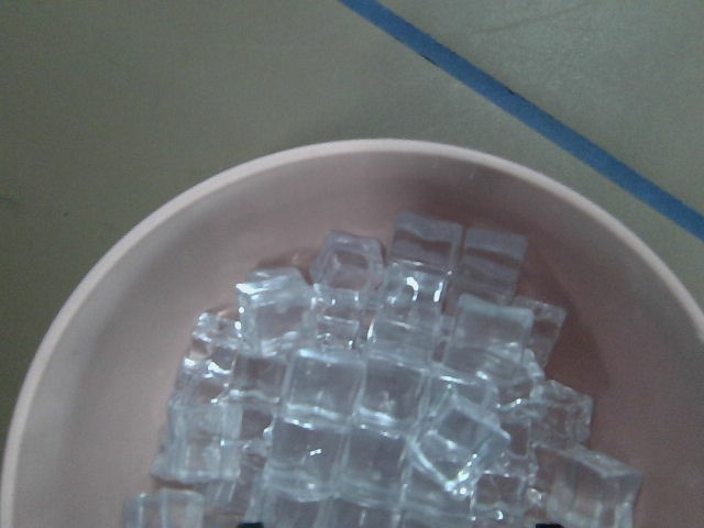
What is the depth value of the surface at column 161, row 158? ~23.8 centimeters
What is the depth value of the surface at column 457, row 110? ~23.8 centimeters
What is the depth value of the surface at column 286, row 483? ~17.1 centimeters
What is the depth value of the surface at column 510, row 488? ~17.5 centimeters
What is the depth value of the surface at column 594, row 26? ~24.1 centimeters
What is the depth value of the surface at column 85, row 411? ~15.3 centimeters
